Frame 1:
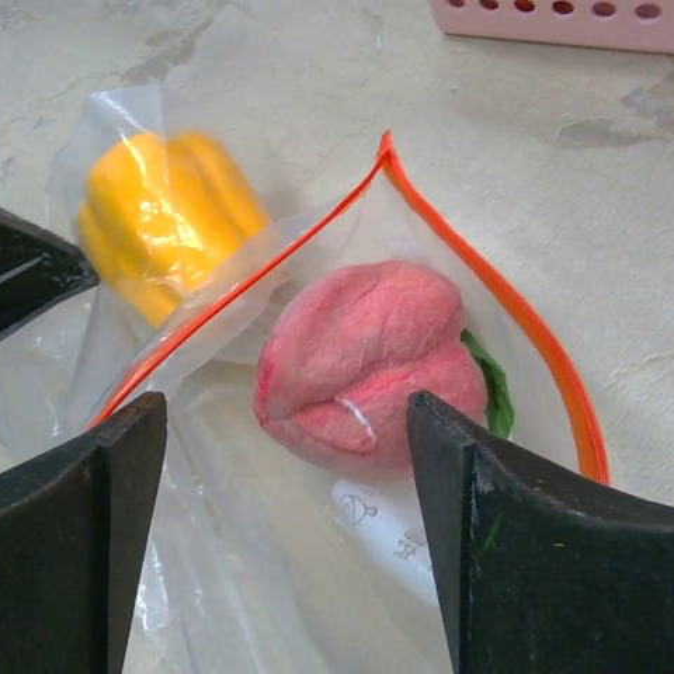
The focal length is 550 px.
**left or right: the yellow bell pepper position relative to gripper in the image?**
Left

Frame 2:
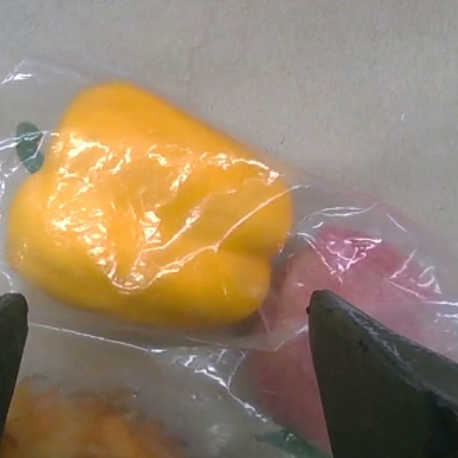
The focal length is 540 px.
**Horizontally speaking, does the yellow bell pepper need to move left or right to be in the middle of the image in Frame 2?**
Right

